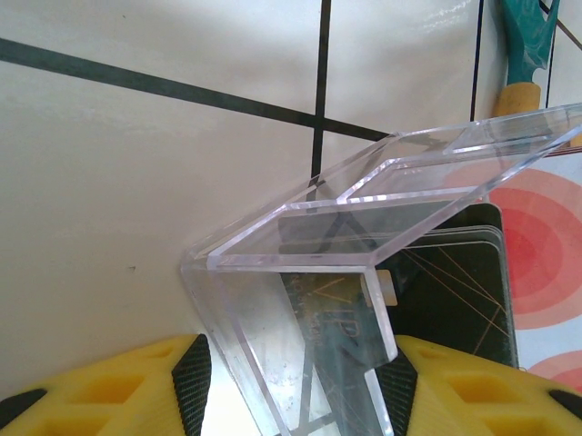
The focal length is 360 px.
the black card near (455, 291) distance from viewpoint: 3.3 inches.
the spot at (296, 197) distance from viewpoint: 4.3 inches.
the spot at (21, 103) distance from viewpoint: 2.6 inches.
